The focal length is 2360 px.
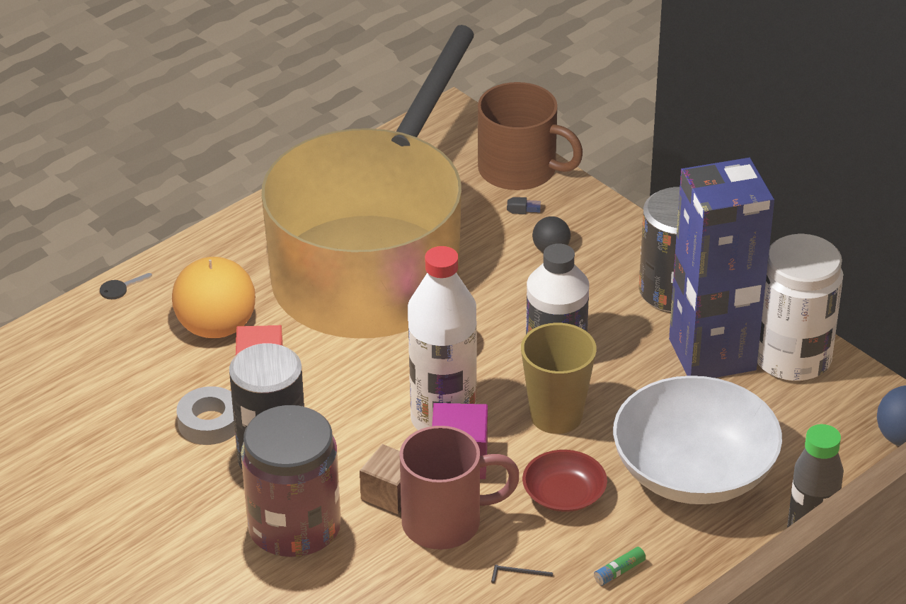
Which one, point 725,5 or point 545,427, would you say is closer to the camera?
point 545,427

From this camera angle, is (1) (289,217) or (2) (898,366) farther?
(2) (898,366)

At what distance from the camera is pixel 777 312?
2.252m

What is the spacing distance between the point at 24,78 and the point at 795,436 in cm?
196.9

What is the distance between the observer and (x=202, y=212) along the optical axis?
11.759ft

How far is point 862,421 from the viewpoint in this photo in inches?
89.06

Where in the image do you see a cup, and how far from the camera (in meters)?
[558,375], 2.188 meters

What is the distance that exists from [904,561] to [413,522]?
532mm

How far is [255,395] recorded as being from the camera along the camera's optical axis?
2.130 metres

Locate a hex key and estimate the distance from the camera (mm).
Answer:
(517, 570), 2116 mm

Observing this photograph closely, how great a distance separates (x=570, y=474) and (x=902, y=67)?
28.19 inches

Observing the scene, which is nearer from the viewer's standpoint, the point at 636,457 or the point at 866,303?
the point at 636,457

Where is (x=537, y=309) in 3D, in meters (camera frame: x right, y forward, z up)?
(0.082, 2.275, -0.007)

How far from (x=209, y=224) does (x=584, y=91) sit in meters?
1.423

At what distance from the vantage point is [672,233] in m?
2.313

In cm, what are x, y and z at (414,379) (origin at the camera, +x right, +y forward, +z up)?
(-3.6, 221.8, -7.3)

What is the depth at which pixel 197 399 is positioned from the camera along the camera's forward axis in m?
2.264

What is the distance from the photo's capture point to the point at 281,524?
2099 mm

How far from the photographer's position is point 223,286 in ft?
7.583
